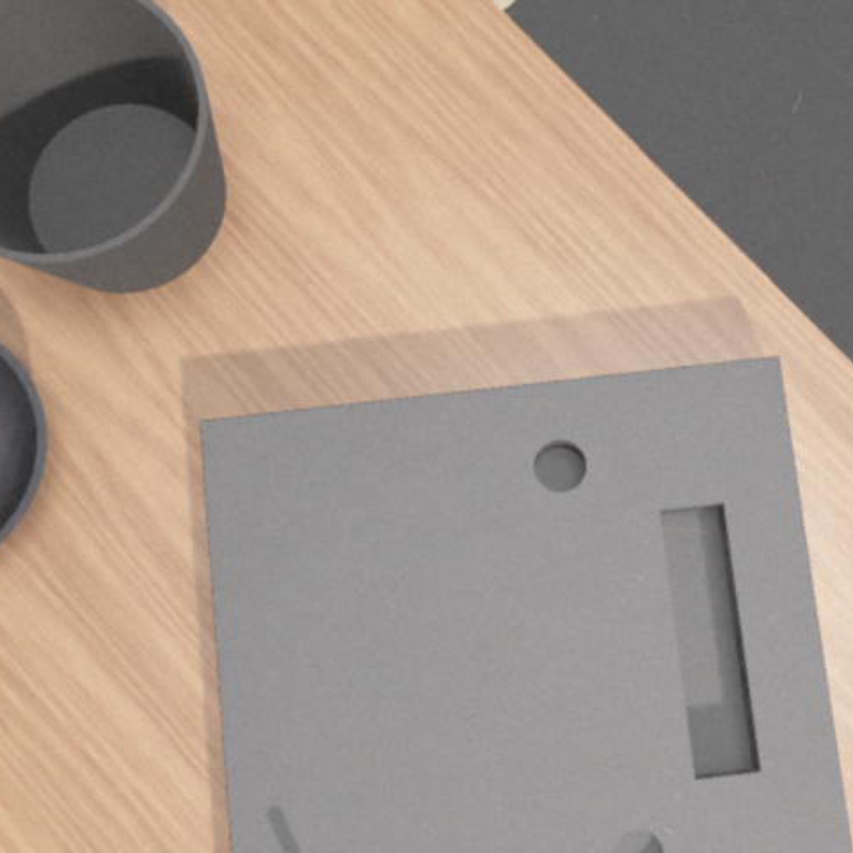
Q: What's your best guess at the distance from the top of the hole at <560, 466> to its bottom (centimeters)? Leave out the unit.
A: 1.6
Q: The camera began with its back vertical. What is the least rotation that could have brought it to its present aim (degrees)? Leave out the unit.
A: 79
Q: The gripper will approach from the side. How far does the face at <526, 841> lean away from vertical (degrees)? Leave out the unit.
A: 90
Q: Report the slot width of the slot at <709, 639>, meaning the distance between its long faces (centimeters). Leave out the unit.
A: 2.0
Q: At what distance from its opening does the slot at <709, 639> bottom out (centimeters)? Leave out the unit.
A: 1.5
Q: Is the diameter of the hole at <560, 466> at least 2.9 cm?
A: no
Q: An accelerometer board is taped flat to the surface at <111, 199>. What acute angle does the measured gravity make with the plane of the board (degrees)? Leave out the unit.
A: 90
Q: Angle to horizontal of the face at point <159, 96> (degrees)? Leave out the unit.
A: 81
